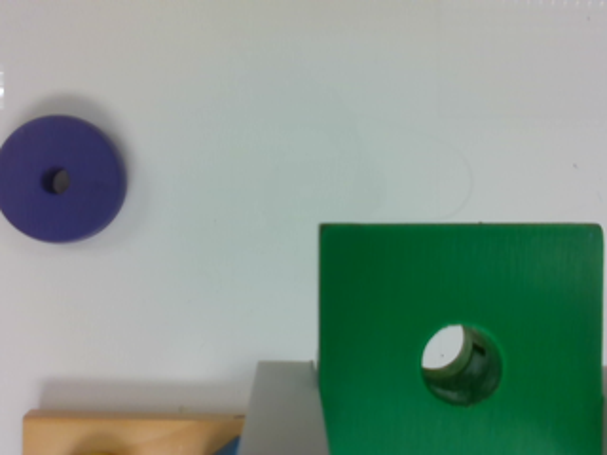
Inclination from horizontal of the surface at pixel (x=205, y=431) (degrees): 1
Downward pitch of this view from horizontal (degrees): 89
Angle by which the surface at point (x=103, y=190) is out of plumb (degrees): 83
